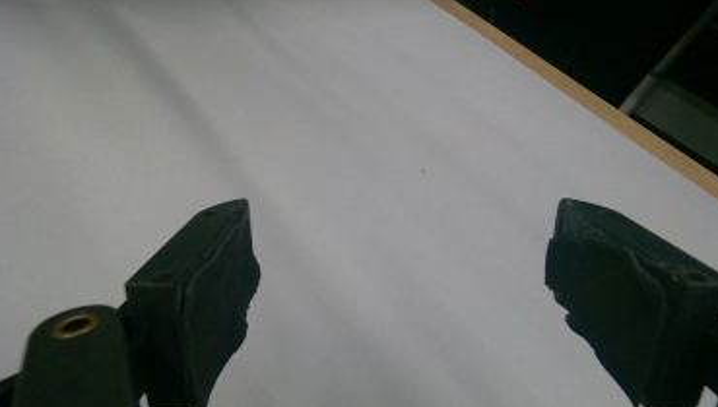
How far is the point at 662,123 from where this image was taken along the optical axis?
4.720 feet

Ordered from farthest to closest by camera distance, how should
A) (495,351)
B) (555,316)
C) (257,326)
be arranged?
(555,316)
(495,351)
(257,326)

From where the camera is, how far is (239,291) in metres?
0.086

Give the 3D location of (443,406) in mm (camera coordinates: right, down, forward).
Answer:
(34, 81, 168)

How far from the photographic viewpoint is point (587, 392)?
0.190m

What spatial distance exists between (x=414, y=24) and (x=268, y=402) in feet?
1.224

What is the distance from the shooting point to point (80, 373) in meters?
0.054

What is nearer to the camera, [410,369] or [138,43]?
[410,369]

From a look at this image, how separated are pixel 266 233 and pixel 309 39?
19.9 cm

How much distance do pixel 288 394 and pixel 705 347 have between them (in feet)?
0.427

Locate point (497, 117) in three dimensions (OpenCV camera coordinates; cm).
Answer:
(11.1, -6.9, 33.6)

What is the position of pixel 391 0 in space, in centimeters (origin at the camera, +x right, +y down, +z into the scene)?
(3.4, -21.5, 44.1)

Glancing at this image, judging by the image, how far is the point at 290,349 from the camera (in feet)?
0.546

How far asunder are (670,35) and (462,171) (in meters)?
1.443

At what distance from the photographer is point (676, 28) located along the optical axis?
126.8cm

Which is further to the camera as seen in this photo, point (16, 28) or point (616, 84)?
point (616, 84)

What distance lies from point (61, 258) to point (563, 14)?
1.826 metres

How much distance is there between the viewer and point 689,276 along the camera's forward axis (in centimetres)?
6.4

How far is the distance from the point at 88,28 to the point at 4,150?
0.119 m

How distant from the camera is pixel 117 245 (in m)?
0.176

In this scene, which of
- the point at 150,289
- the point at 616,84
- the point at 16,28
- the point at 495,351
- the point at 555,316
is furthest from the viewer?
the point at 616,84

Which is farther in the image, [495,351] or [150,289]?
[495,351]

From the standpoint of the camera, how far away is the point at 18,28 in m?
0.251
